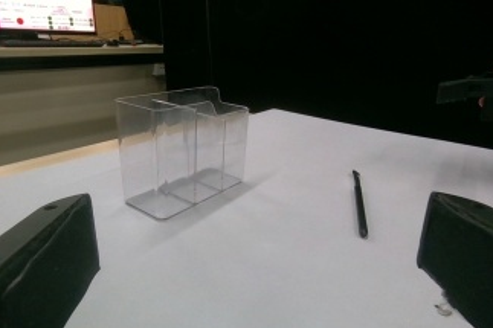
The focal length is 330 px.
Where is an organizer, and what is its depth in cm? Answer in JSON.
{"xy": [179, 148], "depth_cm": 28.5}
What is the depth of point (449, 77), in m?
1.052
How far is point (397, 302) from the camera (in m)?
0.219
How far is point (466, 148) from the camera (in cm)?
52.8
